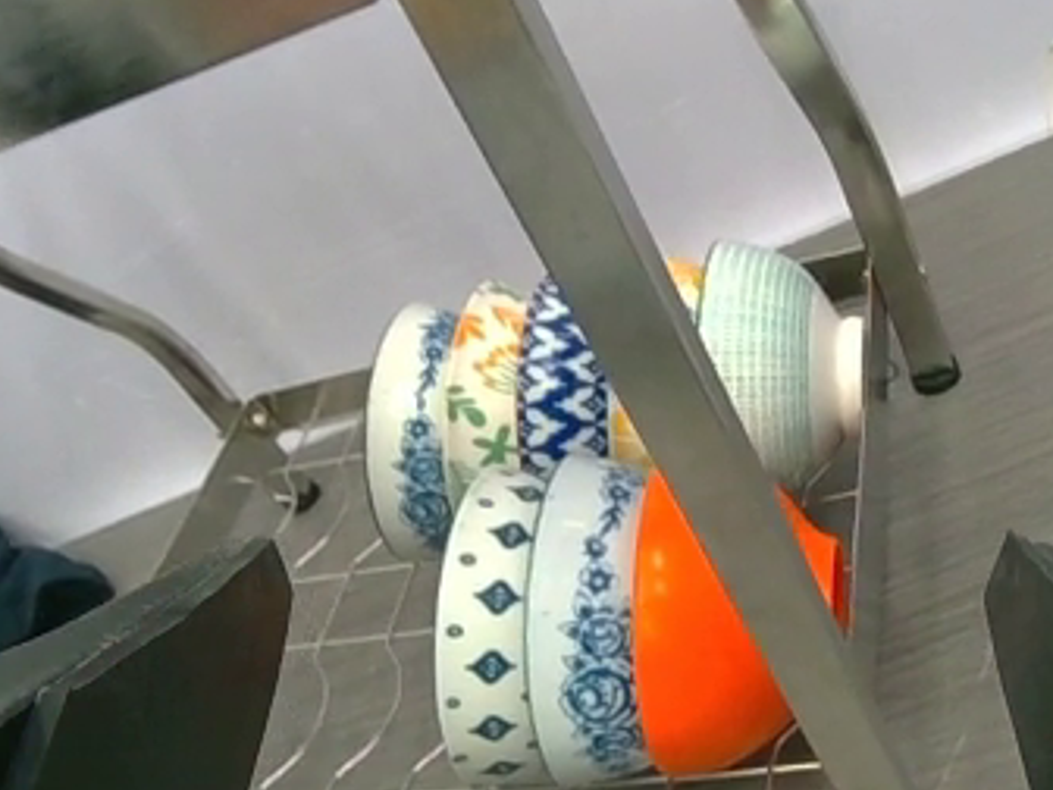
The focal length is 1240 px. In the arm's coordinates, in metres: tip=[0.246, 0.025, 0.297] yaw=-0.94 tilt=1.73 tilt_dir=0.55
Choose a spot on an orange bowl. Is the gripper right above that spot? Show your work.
Orange bowl: at (712, 706)
Where the gripper would land: below the picture
Offset right in the picture ≈ -0.063 m
Offset up in the picture ≈ 0.131 m
Picture right, in the arm's axes = (cos(yaw), sin(yaw)) = (cos(-0.94), sin(-0.94)) = (0.590, -0.808)
Picture up, in the arm's axes = (-sin(yaw), cos(yaw)) = (0.808, 0.590)
Move = offset right × picture right + offset up × picture up = -0.063 × (0.590, -0.808) + 0.131 × (0.808, 0.590) = (0.069, 0.128) m
Target = tip + move = (0.246, 0.025) + (0.069, 0.128) = (0.315, 0.153) m
Length of the move = √(0.069² + 0.128²) = 0.145 m
Lined up (within 0.02 m)? 0.145 ≥ 0.02, so no
